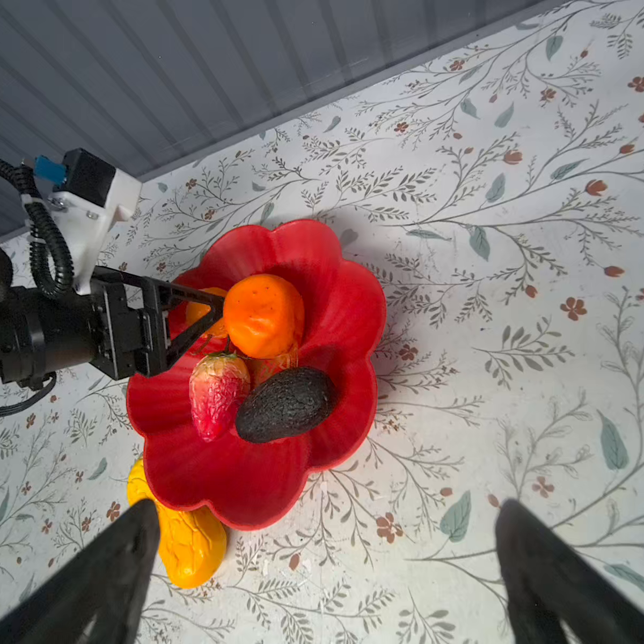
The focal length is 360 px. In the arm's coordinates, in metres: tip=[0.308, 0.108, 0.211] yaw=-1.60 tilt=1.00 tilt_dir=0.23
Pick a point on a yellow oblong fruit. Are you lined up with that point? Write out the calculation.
Yellow oblong fruit: at (194, 540)
Spot straight below the gripper: (429, 515)
Gap right in the picture ≈ -0.173 m
Gap up in the picture ≈ -0.013 m
Picture right, in the arm's axes = (cos(yaw), sin(yaw)) = (cos(-1.60), sin(-1.60)) = (-0.029, -1.000)
Picture up, in the arm's axes = (-sin(yaw), cos(yaw)) = (1.000, -0.029)
Move = gap right · picture right + gap up · picture up = -0.173 · (-0.029, -1.000) + (-0.013) · (1.000, -0.029) = (-0.008, 0.173) m
Goal = tip + move = (0.308, 0.108) + (-0.008, 0.173) = (0.300, 0.281) m
Length of the move = √((-0.008)² + 0.173²) = 0.173 m
Lined up (within 0.02 m)? 0.173 ≥ 0.02, so no
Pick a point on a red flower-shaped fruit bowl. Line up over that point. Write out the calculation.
Red flower-shaped fruit bowl: at (230, 475)
Spot straight below the gripper: (429, 515)
Gap right in the picture ≈ -0.157 m
Gap up in the picture ≈ 0.030 m
Picture right, in the arm's axes = (cos(yaw), sin(yaw)) = (cos(-1.60), sin(-1.60)) = (-0.029, -1.000)
Picture up, in the arm's axes = (-sin(yaw), cos(yaw)) = (1.000, -0.029)
Move = gap right · picture right + gap up · picture up = -0.157 · (-0.029, -1.000) + 0.030 · (1.000, -0.029) = (0.035, 0.156) m
Goal = tip + move = (0.308, 0.108) + (0.035, 0.156) = (0.343, 0.264) m
Length of the move = √(0.035² + 0.156²) = 0.160 m
Lined up to begin with (within 0.02 m)? 0.160 ≥ 0.02, so no
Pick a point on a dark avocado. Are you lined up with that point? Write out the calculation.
Dark avocado: at (291, 403)
Spot straight below the gripper: (429, 515)
Gap right in the picture ≈ -0.087 m
Gap up in the picture ≈ 0.073 m
Picture right, in the arm's axes = (cos(yaw), sin(yaw)) = (cos(-1.60), sin(-1.60)) = (-0.029, -1.000)
Picture up, in the arm's axes = (-sin(yaw), cos(yaw)) = (1.000, -0.029)
Move = gap right · picture right + gap up · picture up = -0.087 · (-0.029, -1.000) + 0.073 · (1.000, -0.029) = (0.076, 0.085) m
Goal = tip + move = (0.308, 0.108) + (0.076, 0.085) = (0.384, 0.193) m
Length of the move = √(0.076² + 0.085²) = 0.114 m
Lined up (within 0.02 m)? 0.114 ≥ 0.02, so no
